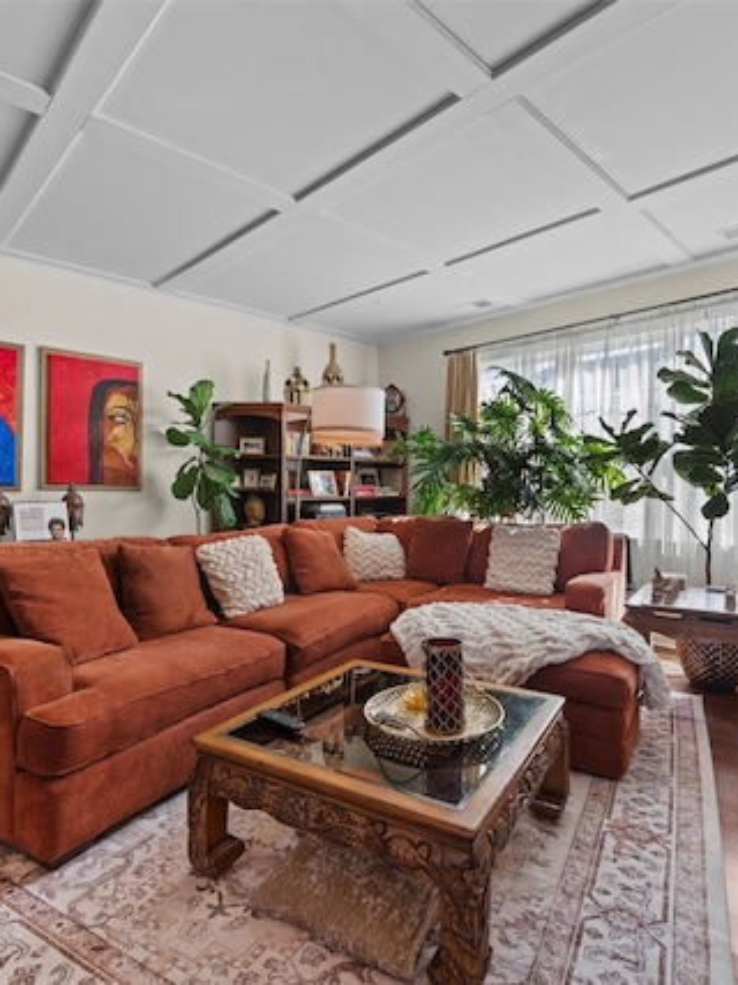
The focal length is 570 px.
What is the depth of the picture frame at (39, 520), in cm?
369.7
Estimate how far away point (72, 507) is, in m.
3.777
